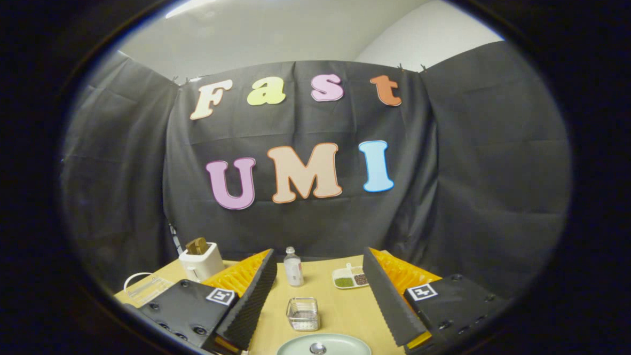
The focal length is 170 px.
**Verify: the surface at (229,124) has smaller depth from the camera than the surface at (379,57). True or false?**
True

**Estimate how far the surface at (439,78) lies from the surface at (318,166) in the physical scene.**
44.8 in

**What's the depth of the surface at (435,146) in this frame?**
35.9 in

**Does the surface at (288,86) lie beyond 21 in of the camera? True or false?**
True

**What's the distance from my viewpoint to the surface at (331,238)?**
34.1 in

